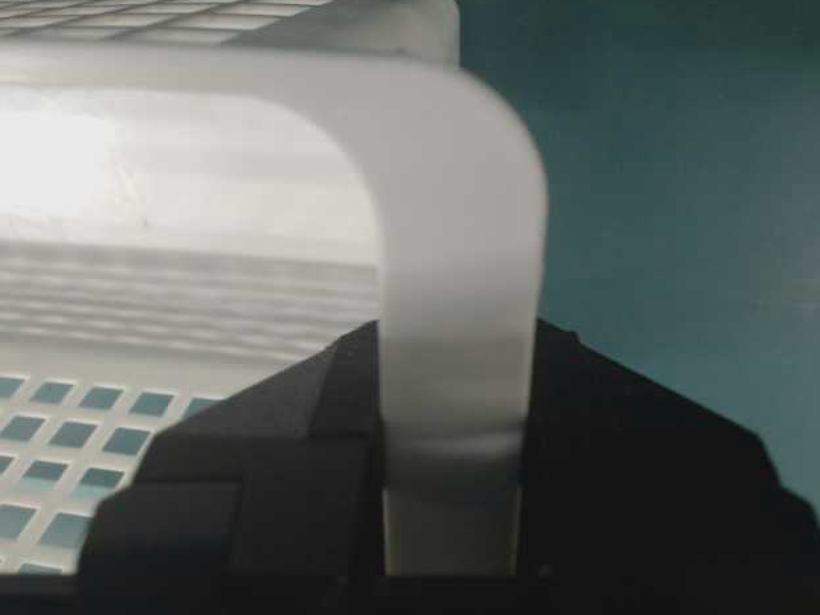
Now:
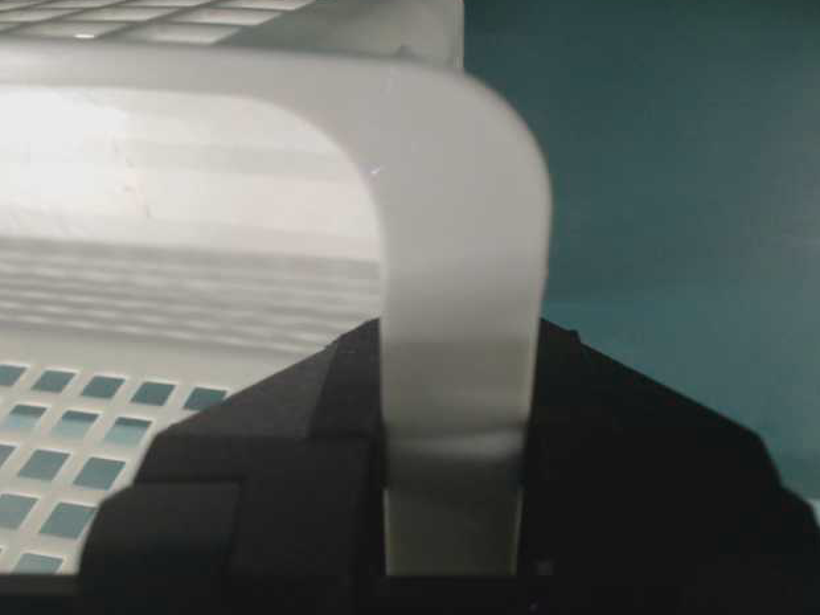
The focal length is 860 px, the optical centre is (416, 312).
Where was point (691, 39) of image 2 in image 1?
[677, 98]
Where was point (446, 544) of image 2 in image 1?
moved
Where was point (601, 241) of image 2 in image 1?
[582, 311]
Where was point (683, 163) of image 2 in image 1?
[670, 230]
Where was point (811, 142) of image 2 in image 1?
[811, 209]
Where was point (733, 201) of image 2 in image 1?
[726, 271]
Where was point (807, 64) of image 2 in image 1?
[806, 126]
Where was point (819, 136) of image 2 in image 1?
[819, 204]
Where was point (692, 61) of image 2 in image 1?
[679, 122]
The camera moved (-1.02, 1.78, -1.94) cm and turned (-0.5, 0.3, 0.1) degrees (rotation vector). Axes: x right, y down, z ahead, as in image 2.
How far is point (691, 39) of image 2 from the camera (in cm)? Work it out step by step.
Same point in image 1: (677, 98)
Lens distortion: small
Corrected for the turn = (677, 98) rotated by (0.5, -0.3, -0.1) degrees = (672, 90)
Parallax in y = 90 - 39 = 51 px
Pixels from centre = 90 - 312 = -222 px
Depth = (focal length * move down - pixels from centre * move ahead) / parallax = (860 * 1.78 - (-222) * (-1.94)) / 51 = (1530.8 - 430.68) / 51 = 1100.12 / 51 = 21.6 cm
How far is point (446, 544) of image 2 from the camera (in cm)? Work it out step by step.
Same point in image 1: it moved, so can't triangulate
Depth ~ 11.6 cm
